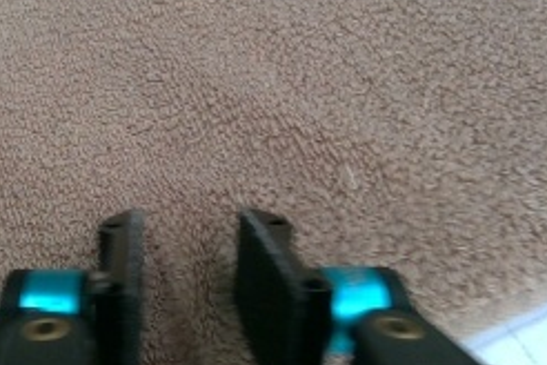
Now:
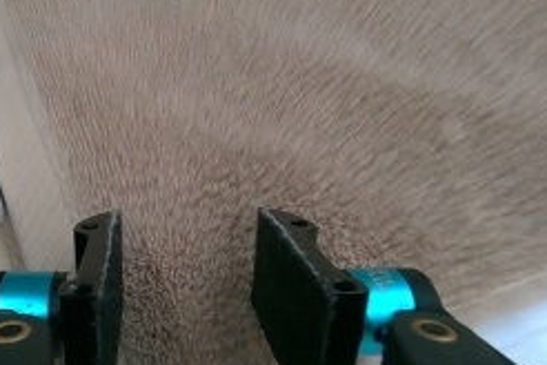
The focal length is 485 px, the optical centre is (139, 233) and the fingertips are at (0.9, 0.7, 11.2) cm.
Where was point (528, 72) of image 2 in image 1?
[422, 116]
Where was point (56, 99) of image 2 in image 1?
out of view
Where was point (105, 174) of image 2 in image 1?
out of view
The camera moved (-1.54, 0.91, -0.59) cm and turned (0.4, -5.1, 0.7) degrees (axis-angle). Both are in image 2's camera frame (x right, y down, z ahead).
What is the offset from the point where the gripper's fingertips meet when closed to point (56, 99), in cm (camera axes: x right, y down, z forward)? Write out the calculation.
Match in image 1: out of view, so can't triangulate
Estimated depth ≈ 16.6 cm
Right of the camera = (x - centre x) · depth / focal length = (56 - 139) · 16.6 / 485 = -2.8 cm
Down from the camera = (y - centre y) · depth / focal length = (99 - 233) · 16.6 / 485 = -4.6 cm
Offset = (right, down, depth) - fingertips = (-2.8, -4.6, 16.6) - (0.9, 0.7, 11.2) = (-3.7, -5.3, 5.4) cm
Between the fingers? no
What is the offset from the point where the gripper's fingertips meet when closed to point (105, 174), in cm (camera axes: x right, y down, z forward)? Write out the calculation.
Match in image 1: out of view, so can't triangulate
Estimated depth ≈ 14.4 cm
Right of the camera = (x - centre x) · depth / focal length = (105 - 139) · 14.4 / 485 = -1.0 cm
Down from the camera = (y - centre y) · depth / focal length = (174 - 233) · 14.4 / 485 = -1.8 cm
Offset = (right, down, depth) - fingertips = (-1.0, -1.8, 14.4) - (0.9, 0.7, 11.2) = (-1.9, -2.5, 3.2) cm
Between the fingers? no
